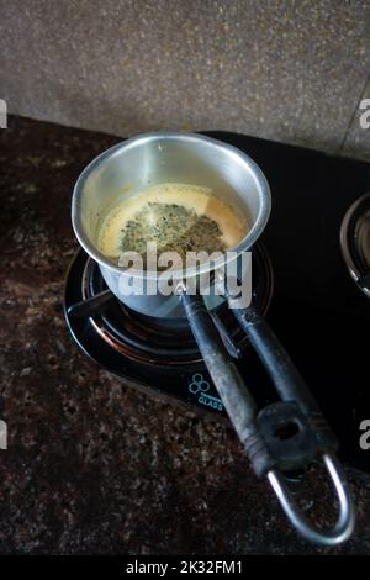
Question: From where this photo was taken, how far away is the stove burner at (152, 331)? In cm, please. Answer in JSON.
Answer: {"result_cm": 58.6}

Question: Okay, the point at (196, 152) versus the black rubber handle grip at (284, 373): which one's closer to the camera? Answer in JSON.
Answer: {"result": "black rubber handle grip at (284, 373)"}

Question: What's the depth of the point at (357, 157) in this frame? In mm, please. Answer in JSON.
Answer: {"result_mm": 707}

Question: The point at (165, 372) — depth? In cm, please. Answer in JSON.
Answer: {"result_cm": 56.7}

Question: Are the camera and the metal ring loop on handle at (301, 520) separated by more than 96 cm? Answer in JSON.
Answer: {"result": false}

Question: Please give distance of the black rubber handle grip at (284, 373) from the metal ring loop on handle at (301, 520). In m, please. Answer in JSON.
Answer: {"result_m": 0.092}

